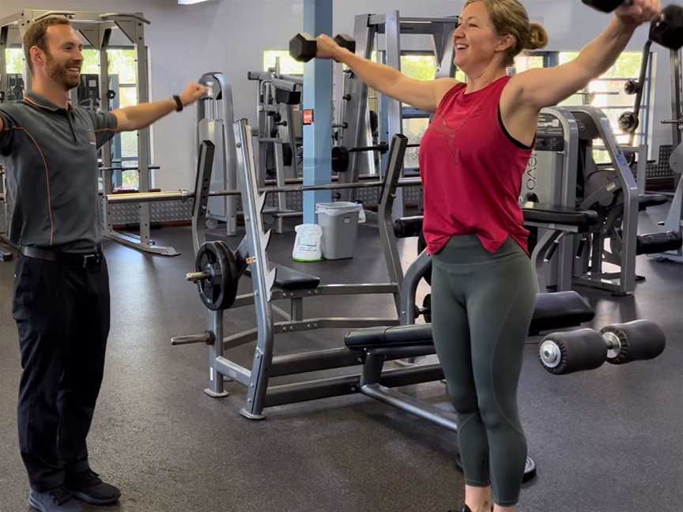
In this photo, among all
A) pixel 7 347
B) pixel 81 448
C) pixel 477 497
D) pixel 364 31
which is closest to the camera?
pixel 477 497

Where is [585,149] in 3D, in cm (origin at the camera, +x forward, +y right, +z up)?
(535, 157, 68)

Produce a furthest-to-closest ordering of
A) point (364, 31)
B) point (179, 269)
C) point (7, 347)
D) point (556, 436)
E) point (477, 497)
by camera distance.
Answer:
point (364, 31)
point (179, 269)
point (7, 347)
point (556, 436)
point (477, 497)

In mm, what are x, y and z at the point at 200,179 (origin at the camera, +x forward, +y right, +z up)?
(3416, -578, 313)

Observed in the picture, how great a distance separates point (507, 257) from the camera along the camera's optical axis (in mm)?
1800

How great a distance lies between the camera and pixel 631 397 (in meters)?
3.43

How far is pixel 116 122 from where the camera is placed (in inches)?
96.7

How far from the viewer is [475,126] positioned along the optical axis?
173cm

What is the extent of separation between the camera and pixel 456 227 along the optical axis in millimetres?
1811

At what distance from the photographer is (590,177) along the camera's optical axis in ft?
17.6

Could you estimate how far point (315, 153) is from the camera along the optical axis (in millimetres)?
6824

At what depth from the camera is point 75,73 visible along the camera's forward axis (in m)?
2.19

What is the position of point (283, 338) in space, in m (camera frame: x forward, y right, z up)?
(4.34, -0.30, -0.43)

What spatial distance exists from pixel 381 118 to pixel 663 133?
5708mm

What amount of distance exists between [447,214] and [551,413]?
5.55ft

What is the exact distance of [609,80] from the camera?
11.5 m

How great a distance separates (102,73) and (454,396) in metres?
5.89

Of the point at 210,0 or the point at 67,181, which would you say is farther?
the point at 210,0

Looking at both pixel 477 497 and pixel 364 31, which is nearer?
pixel 477 497

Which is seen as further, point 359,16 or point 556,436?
point 359,16

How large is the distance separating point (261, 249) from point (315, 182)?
3.82 meters

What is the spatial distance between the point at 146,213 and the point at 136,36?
4.81 ft

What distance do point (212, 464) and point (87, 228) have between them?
0.95 meters
